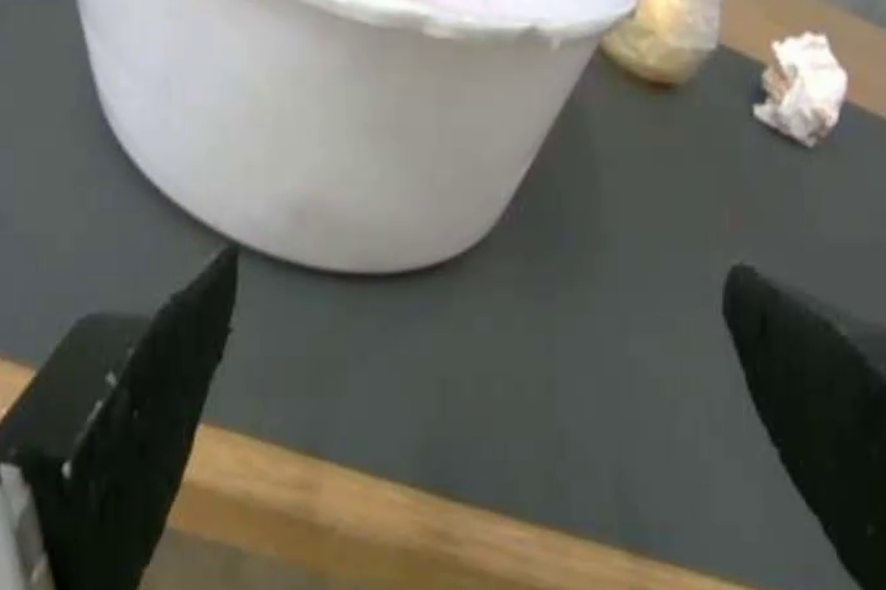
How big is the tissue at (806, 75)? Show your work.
Real size: about 7.0 cm
Edges: (788, 136), (819, 34)
Size in pixels = sqrt((819 - 788)^2 + (136 - 34)^2) = 107 px
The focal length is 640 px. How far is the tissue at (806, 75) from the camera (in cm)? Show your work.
Distance = focal length * real size / size in pixels = 640 * 7.0 / 107 = 41.9 cm
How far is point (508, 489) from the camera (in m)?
0.204
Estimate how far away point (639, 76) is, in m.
0.412
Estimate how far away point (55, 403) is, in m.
0.082
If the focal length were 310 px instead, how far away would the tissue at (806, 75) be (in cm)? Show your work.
Distance = focal length * real size / size in pixels = 310 * 7.0 / 107 = 20.3 cm
